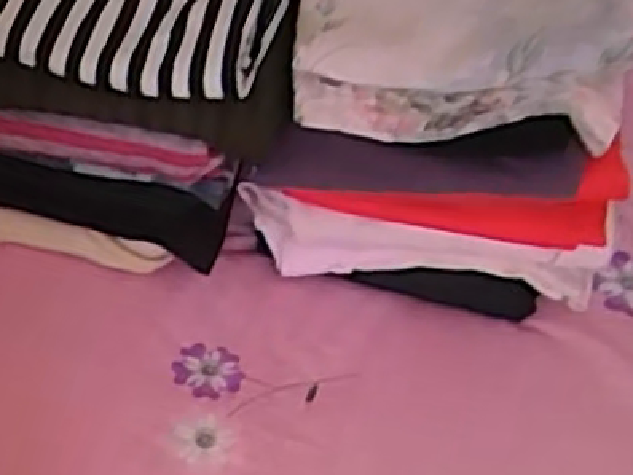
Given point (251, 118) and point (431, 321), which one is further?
point (431, 321)

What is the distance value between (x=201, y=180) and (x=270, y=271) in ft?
0.356

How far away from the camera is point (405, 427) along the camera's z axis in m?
0.678

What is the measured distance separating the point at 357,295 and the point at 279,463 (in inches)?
5.99

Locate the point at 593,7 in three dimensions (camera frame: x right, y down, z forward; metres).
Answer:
(0.161, -0.134, 0.635)

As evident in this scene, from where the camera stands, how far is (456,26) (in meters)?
0.655

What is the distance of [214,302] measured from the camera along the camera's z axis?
2.360 ft

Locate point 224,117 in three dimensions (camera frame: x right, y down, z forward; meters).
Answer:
(-0.056, -0.073, 0.632)

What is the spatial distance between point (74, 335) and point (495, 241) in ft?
0.921

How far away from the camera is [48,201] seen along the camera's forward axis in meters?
0.682

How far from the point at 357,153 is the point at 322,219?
0.219ft

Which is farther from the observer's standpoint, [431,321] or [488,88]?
[431,321]

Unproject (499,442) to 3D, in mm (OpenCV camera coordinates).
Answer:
(116, 131, 676)

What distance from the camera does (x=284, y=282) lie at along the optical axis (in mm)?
742

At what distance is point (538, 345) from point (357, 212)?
0.163m

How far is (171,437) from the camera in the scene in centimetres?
63.7

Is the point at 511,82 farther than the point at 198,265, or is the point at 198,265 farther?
the point at 198,265

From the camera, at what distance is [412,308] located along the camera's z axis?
29.64 inches

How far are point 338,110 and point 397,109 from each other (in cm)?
3.6

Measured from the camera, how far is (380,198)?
2.209ft

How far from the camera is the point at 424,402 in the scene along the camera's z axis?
696 millimetres
